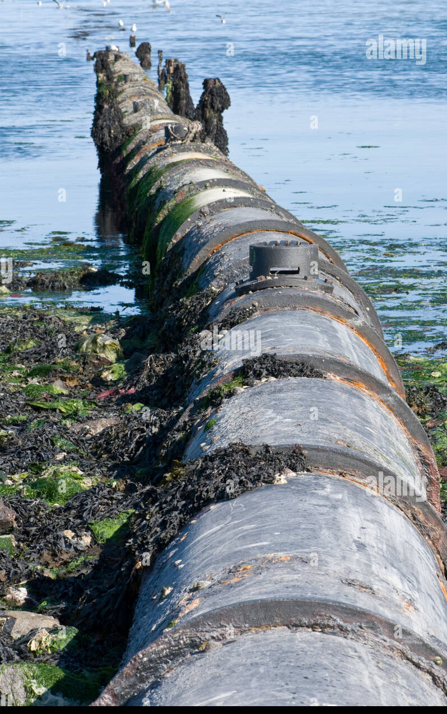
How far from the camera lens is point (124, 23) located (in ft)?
210

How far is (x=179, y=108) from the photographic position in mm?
22021

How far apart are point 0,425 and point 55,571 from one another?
270 cm

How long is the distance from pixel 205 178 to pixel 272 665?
9.24 meters

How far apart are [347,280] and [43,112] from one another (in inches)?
1086

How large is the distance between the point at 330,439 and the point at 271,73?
121ft

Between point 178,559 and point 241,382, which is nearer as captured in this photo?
point 178,559

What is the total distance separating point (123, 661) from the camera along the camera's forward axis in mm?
3297

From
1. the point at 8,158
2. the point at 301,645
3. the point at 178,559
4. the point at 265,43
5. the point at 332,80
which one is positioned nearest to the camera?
the point at 301,645

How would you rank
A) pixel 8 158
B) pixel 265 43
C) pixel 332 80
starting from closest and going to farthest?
1. pixel 8 158
2. pixel 332 80
3. pixel 265 43

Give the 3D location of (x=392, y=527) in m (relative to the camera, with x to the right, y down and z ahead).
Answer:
(0.70, 0.71, 3.65)

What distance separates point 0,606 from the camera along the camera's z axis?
16.5 feet

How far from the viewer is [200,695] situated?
2633mm

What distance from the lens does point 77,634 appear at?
4537 mm

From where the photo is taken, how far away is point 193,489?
13.3 feet

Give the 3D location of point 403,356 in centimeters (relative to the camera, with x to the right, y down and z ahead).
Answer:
(209, -1, 1028)

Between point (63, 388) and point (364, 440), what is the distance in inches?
215

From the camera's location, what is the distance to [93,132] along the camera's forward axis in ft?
67.0

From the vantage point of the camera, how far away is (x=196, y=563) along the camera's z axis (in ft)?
11.2

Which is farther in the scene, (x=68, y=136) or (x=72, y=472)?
(x=68, y=136)

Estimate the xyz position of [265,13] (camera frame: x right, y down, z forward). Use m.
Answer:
(3.04, -24.72, 63.74)

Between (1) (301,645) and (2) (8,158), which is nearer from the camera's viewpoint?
(1) (301,645)

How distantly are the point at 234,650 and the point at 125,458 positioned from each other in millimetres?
4340
